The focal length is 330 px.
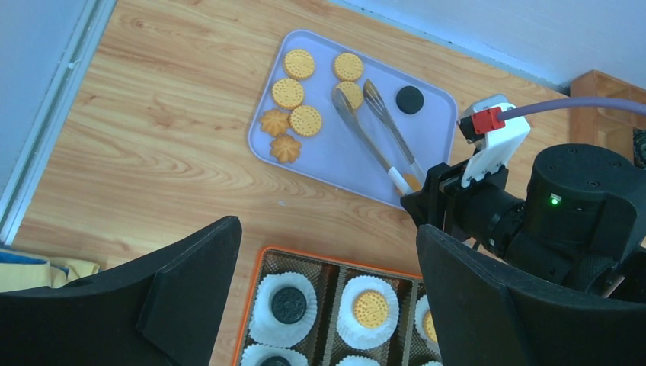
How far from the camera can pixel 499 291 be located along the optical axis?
77mm

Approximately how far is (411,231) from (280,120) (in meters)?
0.26

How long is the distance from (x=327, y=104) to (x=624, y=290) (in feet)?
1.30

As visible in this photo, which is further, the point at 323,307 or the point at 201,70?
the point at 201,70

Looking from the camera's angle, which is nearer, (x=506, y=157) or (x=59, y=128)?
(x=506, y=157)

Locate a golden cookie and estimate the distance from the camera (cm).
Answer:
[352,89], 51.3 cm

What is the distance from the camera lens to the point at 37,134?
403 mm

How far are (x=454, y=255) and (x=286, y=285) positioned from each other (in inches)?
13.91

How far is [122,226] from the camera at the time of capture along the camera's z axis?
40.1 cm

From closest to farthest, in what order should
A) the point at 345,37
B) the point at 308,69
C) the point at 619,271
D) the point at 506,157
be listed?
1. the point at 619,271
2. the point at 506,157
3. the point at 308,69
4. the point at 345,37

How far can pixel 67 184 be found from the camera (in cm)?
39.3

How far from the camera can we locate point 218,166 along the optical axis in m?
0.45

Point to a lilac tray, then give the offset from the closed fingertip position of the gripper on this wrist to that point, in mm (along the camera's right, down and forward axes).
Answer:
(336, 156), offset (12, -63, 341)

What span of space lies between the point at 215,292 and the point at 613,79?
815 mm

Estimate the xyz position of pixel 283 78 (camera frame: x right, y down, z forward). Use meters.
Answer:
(-0.068, -0.161, 0.490)

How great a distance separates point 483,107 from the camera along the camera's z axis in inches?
11.36

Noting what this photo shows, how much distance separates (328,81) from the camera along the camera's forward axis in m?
0.51

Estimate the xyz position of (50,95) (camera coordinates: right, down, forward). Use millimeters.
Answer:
(-368, -120, 430)

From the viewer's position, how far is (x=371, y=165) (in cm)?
50.3
